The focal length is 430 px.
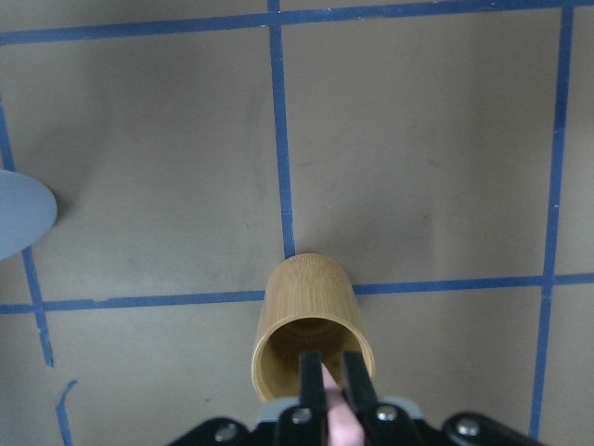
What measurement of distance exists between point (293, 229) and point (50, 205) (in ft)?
0.825

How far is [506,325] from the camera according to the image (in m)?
0.474

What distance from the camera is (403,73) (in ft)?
1.407

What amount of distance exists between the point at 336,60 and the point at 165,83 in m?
0.173

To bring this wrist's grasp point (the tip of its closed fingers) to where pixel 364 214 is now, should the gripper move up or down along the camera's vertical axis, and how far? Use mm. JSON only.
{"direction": "up", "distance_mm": 69}

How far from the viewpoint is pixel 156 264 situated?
470 millimetres

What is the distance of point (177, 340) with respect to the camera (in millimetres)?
483

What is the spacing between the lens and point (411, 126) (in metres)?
0.439

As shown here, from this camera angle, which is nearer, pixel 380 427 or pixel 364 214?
pixel 380 427

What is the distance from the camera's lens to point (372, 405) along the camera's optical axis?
4.68 inches

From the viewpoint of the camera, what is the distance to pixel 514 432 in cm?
10.2

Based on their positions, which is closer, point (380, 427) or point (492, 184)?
point (380, 427)

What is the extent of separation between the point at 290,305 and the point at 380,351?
16.5 cm

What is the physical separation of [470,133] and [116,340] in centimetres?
44.3

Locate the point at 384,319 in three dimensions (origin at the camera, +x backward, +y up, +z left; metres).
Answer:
(-0.476, -0.104, -0.095)

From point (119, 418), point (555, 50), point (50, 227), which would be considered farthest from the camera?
point (119, 418)

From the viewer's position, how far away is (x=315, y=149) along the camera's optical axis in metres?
0.446

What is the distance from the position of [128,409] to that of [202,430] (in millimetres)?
458

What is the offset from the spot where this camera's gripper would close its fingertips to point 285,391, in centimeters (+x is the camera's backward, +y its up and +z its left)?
(-19.2, -7.9, 2.3)

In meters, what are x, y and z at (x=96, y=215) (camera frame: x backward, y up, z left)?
(-0.461, 0.010, 0.215)

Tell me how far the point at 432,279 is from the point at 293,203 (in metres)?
0.171

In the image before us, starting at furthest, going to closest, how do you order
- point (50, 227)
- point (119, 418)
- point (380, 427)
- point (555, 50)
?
point (119, 418) > point (50, 227) > point (555, 50) > point (380, 427)

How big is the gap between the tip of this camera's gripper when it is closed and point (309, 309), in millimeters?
191

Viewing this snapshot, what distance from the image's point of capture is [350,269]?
0.467 metres

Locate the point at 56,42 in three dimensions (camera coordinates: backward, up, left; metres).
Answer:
(-0.428, 0.182, 0.242)

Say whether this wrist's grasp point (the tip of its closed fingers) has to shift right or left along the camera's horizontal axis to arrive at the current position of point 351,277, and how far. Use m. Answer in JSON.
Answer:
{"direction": "right", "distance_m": 0.045}
